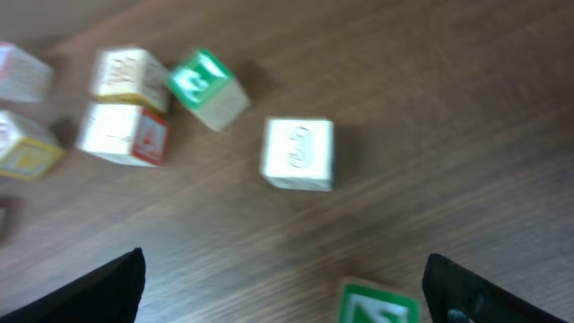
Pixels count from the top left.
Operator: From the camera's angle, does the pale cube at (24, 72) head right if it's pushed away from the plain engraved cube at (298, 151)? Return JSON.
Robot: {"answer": "no"}
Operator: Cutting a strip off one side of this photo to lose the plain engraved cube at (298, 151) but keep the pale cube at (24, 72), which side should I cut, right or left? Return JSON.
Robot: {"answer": "right"}
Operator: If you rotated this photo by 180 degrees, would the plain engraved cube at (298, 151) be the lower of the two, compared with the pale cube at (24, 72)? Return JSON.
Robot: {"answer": "no"}
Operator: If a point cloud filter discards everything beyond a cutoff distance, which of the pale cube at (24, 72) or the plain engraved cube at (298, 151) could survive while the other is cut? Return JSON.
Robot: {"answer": "the plain engraved cube"}
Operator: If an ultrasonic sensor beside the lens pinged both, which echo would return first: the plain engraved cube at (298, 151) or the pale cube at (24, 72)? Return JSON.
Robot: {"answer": "the plain engraved cube"}
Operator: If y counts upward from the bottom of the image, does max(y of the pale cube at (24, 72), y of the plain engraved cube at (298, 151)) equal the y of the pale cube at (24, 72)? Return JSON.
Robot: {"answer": "yes"}
